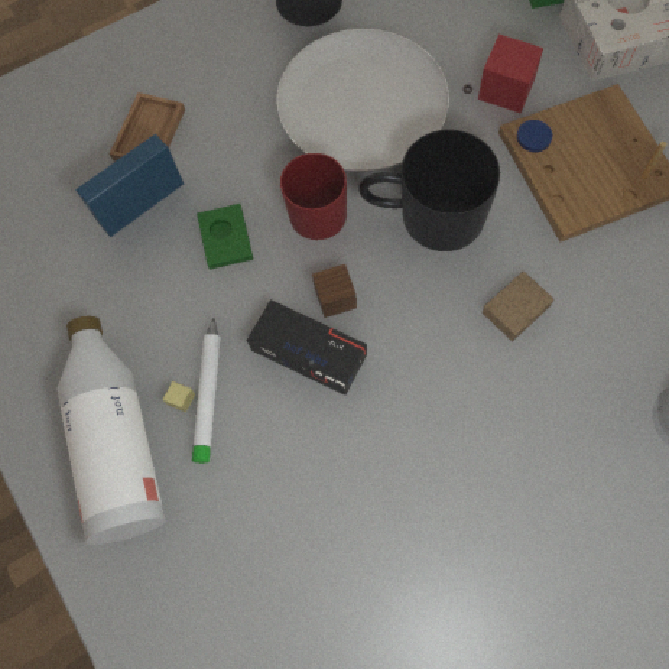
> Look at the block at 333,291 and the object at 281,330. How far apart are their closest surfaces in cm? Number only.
1.6
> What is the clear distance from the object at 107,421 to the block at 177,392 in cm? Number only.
2.1
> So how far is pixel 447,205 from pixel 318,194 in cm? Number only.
13.5
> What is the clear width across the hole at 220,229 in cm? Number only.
2.3
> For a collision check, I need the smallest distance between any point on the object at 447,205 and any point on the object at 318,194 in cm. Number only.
1.2
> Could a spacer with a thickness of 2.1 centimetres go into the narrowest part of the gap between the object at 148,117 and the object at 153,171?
Nope
